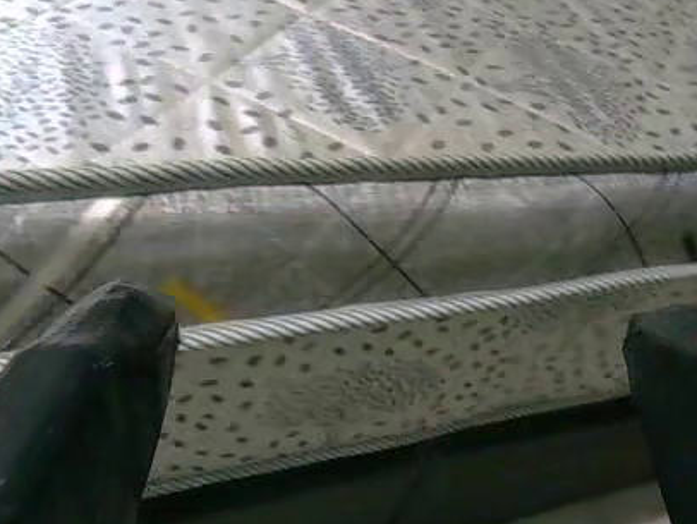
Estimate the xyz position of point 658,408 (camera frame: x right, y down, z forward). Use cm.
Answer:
(4.1, 2.0, 9.3)

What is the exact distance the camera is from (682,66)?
0.472m

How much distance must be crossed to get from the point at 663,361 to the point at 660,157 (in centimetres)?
31.8

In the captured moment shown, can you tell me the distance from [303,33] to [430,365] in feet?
0.649

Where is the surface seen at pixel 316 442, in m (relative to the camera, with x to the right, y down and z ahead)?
(-0.018, 0.106, 0.405)

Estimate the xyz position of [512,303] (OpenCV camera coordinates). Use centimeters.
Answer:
(8.4, 2.1, 35.8)

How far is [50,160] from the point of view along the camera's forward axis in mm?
279

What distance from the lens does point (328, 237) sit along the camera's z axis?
30.9cm

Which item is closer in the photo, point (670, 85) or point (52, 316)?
point (52, 316)

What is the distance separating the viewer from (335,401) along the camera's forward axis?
37.3 cm

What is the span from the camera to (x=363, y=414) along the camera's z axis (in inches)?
15.59

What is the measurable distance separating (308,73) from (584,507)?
21.93 inches

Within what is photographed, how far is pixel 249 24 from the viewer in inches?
15.37

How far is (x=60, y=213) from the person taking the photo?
0.266 m

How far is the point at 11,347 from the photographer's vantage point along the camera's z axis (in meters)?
0.274

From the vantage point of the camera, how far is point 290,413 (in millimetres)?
370

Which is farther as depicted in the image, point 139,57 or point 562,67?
point 562,67

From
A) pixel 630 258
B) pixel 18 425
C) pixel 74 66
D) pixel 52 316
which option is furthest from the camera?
pixel 630 258

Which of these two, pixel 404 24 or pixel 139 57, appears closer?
pixel 139 57

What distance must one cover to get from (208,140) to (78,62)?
8.0cm

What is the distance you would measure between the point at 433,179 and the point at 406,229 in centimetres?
2.9

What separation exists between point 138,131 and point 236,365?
113 mm

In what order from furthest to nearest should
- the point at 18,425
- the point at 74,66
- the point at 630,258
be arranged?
1. the point at 630,258
2. the point at 74,66
3. the point at 18,425
